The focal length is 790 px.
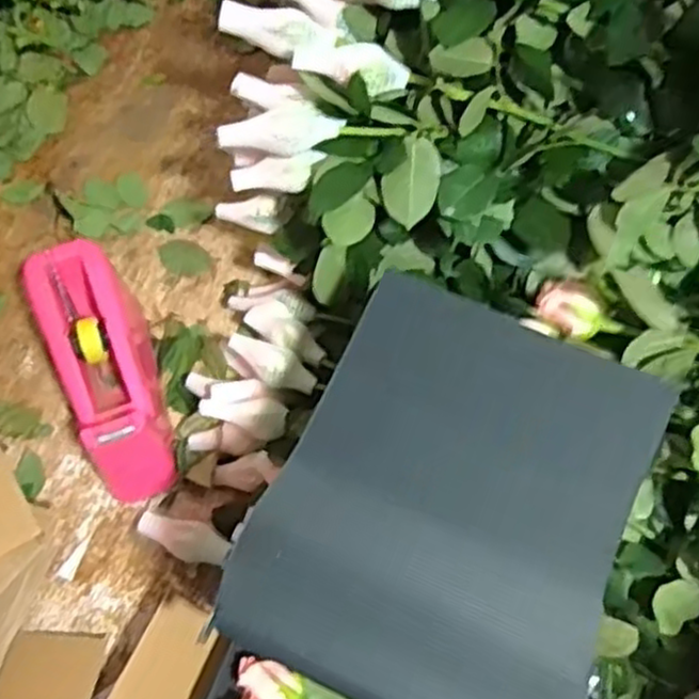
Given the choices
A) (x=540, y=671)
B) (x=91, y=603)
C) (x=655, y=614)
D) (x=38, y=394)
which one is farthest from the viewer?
(x=38, y=394)

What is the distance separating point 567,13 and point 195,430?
1.432 ft

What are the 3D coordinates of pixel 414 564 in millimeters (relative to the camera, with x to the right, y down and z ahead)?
(39, 129, 467)

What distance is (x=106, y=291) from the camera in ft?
2.157

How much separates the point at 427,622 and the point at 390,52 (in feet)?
1.262

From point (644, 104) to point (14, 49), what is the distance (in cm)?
62.8

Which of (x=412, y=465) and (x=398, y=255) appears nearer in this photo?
(x=412, y=465)

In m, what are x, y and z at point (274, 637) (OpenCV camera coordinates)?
(-0.043, 0.165, 0.444)

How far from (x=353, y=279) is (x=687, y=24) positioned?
0.303 meters

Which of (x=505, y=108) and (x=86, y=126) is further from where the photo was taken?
(x=86, y=126)

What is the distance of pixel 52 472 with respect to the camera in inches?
26.61

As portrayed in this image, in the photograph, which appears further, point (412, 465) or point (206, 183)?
point (206, 183)

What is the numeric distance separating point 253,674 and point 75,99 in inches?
24.49

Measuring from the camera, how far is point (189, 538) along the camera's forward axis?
0.626m

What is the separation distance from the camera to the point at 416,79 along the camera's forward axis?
570 mm

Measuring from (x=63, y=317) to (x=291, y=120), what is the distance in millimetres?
245

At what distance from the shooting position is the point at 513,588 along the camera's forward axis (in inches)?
18.38

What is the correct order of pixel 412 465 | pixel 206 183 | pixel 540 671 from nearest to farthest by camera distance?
pixel 540 671, pixel 412 465, pixel 206 183

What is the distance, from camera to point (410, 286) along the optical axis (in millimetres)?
537

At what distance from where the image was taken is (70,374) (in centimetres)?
63.3

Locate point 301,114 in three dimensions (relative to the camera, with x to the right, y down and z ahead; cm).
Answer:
(-3.5, -16.8, 57.2)

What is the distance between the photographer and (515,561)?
0.476 m

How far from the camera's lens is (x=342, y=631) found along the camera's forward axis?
0.446 m
